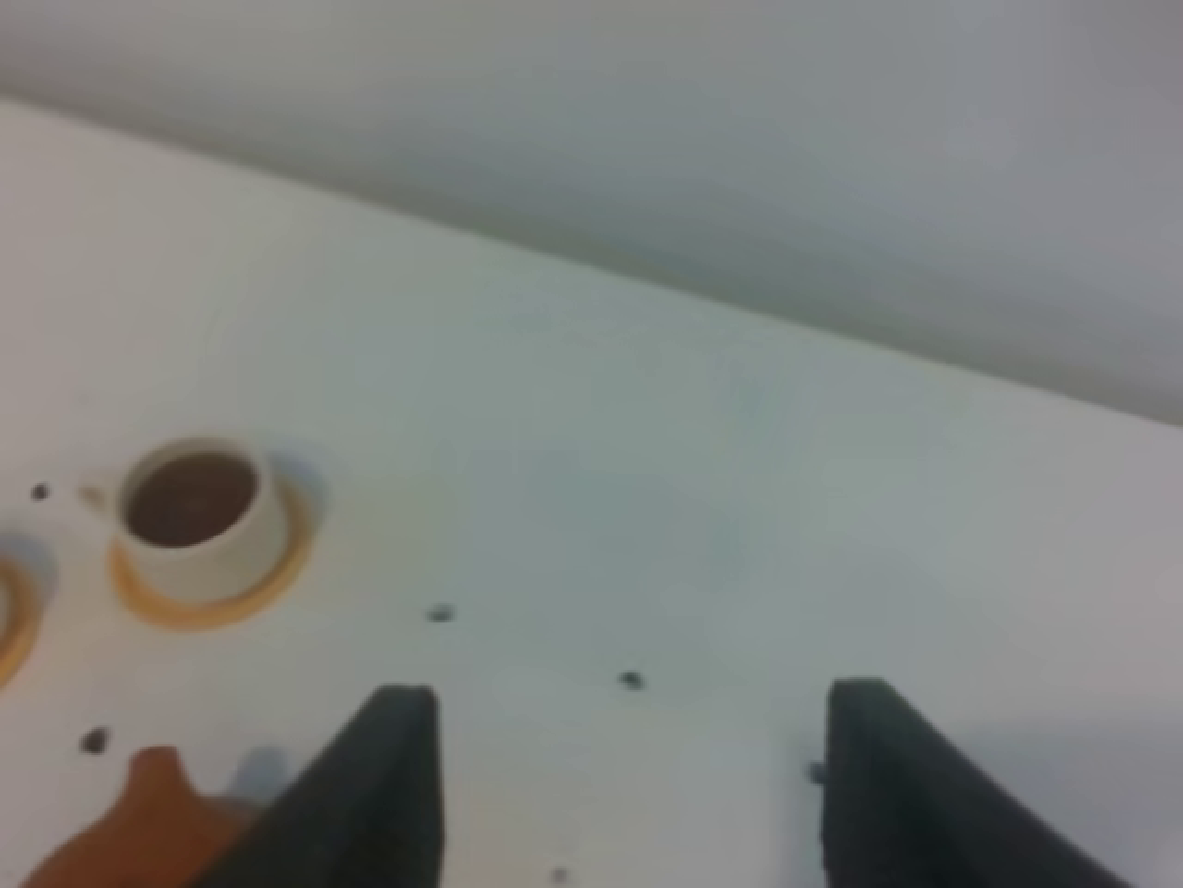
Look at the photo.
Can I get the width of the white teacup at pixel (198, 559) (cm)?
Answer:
5.6
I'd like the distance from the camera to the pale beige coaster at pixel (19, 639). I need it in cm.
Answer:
40.4
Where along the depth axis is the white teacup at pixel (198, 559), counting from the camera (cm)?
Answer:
39.0
